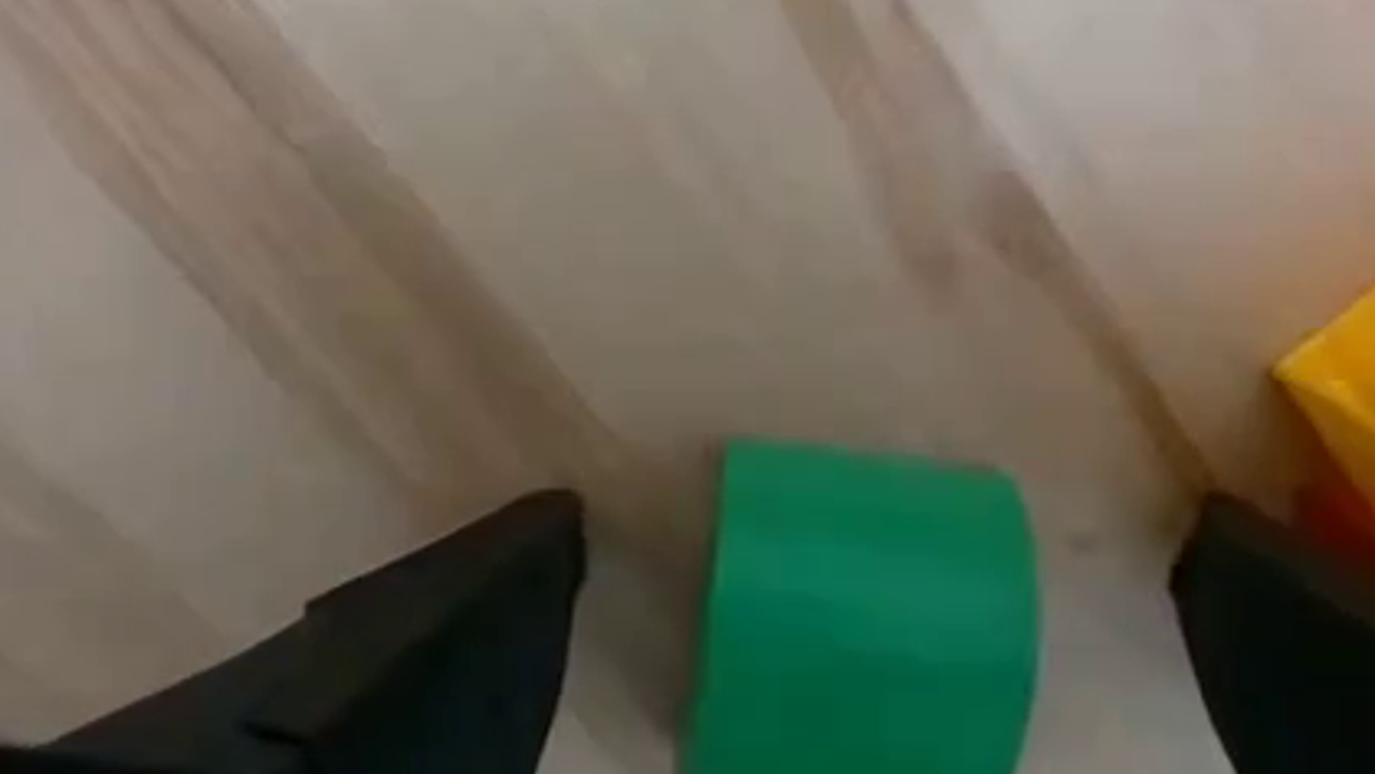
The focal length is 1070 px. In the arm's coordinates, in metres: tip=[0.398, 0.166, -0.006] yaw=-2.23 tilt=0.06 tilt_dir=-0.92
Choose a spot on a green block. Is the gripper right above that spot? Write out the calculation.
Green block: at (864, 634)
Going straight down, the gripper lands at: (885, 526)
Gap right in the image ≈ -0.004 m
Gap up in the image ≈ 0.001 m
Image right, in the arm's axes = (cos(yaw), sin(yaw)) = (cos(-2.23), sin(-2.23)) = (-0.612, -0.790)
Image up, in the arm's axes = (-sin(yaw), cos(yaw)) = (0.790, -0.612)
Move = gap right · image right + gap up · image up = -0.004 · (-0.612, -0.790) + 0.001 · (0.790, -0.612) = (0.003, 0.003) m
New position = tip + move = (0.398, 0.166) + (0.003, 0.003) = (0.401, 0.169) m
Distance to move = √(0.003² + 0.003²) = 0.004 m
Lined up (within 0.02 m)? 0.004 < 0.02, so yes
